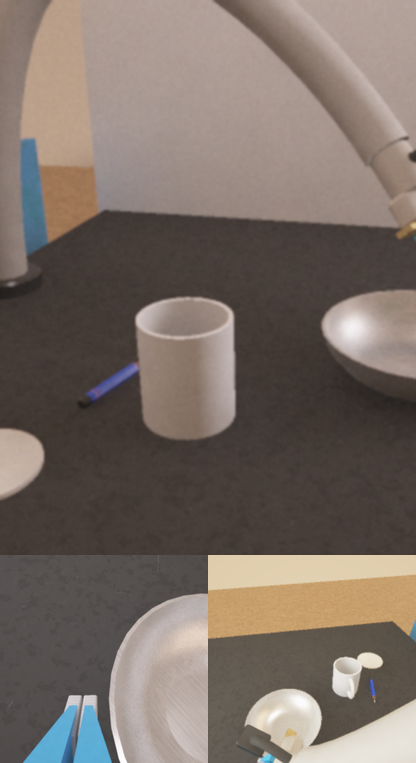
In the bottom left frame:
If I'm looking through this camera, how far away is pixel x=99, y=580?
Looks like 22.1 centimetres.
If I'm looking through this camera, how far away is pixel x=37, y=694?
Looks like 15.9 centimetres.
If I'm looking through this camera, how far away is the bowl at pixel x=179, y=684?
Looks like 17.6 centimetres.
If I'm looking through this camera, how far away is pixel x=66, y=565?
Looks like 22.4 centimetres.
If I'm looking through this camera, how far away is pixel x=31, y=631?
Looks like 18.3 centimetres.
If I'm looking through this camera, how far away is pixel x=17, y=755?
Looks like 14.0 centimetres.
